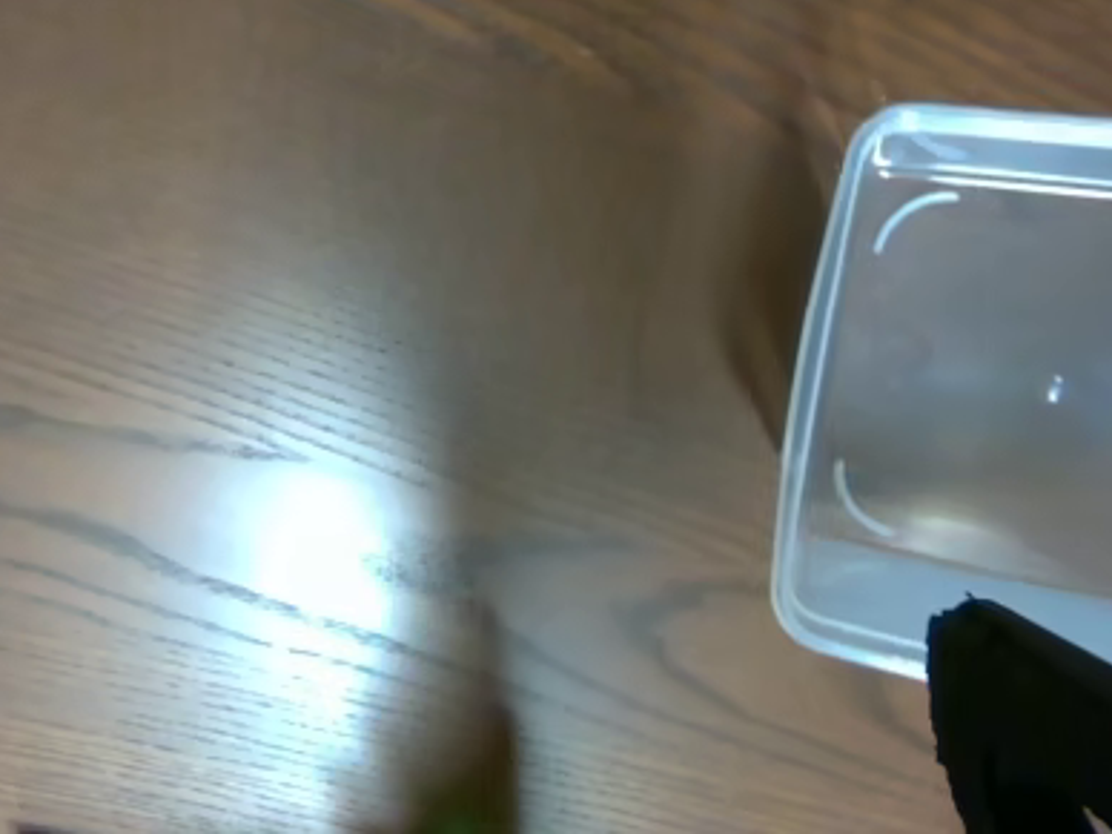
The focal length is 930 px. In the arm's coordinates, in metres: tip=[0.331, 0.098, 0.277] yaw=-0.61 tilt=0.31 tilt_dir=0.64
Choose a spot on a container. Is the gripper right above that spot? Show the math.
Container: pixel (1087, 437)
Where the gripper would land: (405, 283)
Error right in the picture ~ 0.311 m
Error up in the picture ~ -0.071 m
Picture right, in the arm's axes = (cos(yaw), sin(yaw)) = (cos(-0.61), sin(-0.61)) = (0.820, -0.573)
Picture up, in the arm's axes = (-sin(yaw), cos(yaw)) = (0.573, 0.820)
Move = error right * picture right + error up * picture up = 0.311 * (0.820, -0.573) + (-0.071) * (0.573, 0.820) = (0.214, -0.236) m
New position = tip + move = (0.331, 0.098) + (0.214, -0.236) = (0.545, -0.138) m
Distance to move = sqrt(0.214**2 + (-0.236)**2) = 0.319 m
Lined up (within 0.02 m)? 0.319 >= 0.02, so no
